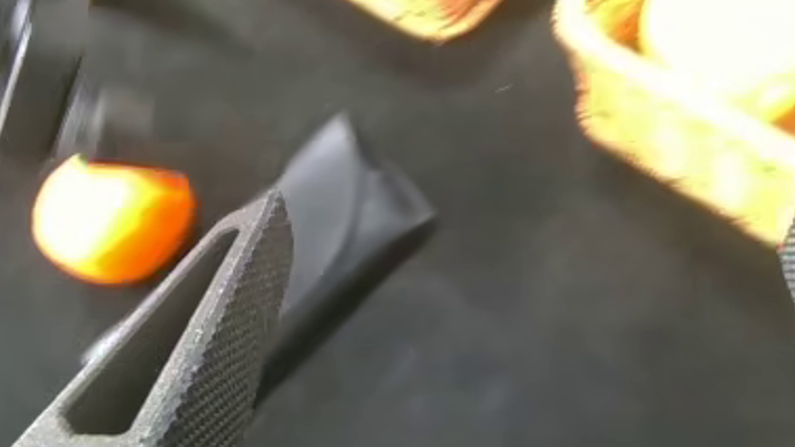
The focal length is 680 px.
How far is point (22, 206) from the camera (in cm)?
43.5
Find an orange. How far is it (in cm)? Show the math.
Location: (116, 210)
Edges: (33, 210), (187, 236)
Span in pixels = √((187 - 33)² + (236 - 210)²) = 156 px
Actual span ≈ 7.8 cm
Distance = focal length × actual span / span in pixels = 680 × 7.8 / 156 = 34.0 cm
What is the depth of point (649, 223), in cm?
30.7
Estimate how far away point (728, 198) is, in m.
0.29
